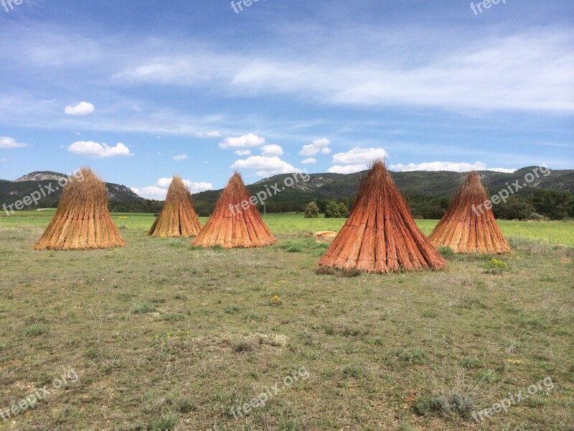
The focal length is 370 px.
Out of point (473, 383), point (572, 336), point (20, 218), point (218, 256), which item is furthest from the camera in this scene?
point (20, 218)

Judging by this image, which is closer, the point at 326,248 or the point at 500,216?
the point at 326,248

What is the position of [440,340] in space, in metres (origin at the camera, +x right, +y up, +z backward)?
(1.93, -1.58, -4.66)

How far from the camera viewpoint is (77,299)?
683cm

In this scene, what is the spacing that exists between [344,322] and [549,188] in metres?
54.7

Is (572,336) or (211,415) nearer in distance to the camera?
(211,415)

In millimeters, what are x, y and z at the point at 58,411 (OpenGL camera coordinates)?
(-2010, -1726, -3256)

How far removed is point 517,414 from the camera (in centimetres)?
314

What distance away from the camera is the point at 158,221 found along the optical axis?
62.7 feet

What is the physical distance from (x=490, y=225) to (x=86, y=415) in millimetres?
13181

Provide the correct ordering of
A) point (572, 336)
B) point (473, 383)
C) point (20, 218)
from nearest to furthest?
point (473, 383) < point (572, 336) < point (20, 218)

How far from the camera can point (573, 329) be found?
5.10 meters

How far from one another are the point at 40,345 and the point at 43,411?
1.68 m

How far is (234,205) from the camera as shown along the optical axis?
48.9 ft

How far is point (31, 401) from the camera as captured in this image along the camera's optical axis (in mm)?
3408

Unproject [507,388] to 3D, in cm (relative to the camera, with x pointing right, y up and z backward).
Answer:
(212, -166, -356)

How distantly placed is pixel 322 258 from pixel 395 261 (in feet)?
6.26

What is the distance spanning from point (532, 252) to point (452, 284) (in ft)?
22.9

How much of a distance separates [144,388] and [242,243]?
36.0 feet

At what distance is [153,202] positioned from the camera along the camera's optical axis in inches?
2103

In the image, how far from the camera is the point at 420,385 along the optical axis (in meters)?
3.59

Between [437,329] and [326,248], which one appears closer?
[437,329]

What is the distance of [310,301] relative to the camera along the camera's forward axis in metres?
6.74
